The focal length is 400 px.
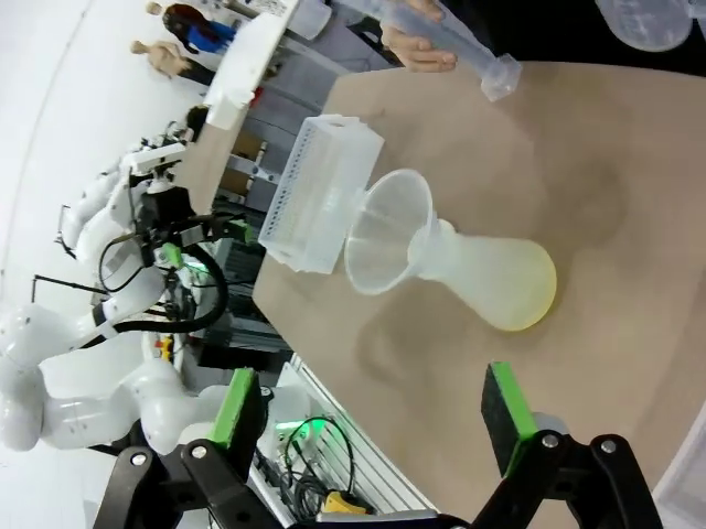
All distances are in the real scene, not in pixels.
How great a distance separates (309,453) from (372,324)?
441 millimetres

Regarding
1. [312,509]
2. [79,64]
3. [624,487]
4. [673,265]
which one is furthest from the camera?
[79,64]

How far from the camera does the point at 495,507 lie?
0.08m

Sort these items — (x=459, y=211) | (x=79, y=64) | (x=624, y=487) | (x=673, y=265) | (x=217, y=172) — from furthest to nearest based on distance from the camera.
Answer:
(x=79, y=64), (x=217, y=172), (x=459, y=211), (x=673, y=265), (x=624, y=487)

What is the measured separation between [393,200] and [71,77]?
4.49 m

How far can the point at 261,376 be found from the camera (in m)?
2.55

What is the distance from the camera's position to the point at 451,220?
537 millimetres

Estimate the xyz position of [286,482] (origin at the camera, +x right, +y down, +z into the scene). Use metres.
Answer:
(-0.165, 0.505, 0.868)

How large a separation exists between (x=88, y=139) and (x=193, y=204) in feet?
9.10

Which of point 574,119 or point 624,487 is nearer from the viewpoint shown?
point 624,487

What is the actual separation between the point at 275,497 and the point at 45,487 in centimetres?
274.8

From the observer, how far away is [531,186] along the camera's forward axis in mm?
448

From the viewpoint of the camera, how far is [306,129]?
31.55 inches

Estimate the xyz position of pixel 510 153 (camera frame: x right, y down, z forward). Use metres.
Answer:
(0.203, -0.156, 0.480)

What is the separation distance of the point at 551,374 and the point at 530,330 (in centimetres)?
5.6

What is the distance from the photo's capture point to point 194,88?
3.85 m

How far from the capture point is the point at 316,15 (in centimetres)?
296.6

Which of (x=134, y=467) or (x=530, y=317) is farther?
(x=530, y=317)

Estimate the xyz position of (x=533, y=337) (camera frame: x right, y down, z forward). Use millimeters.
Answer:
(196, 71, 406)

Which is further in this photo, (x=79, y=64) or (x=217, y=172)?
(x=79, y=64)

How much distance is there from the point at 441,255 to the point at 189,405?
615 millimetres

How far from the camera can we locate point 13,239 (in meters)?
3.09

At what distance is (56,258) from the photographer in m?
3.41
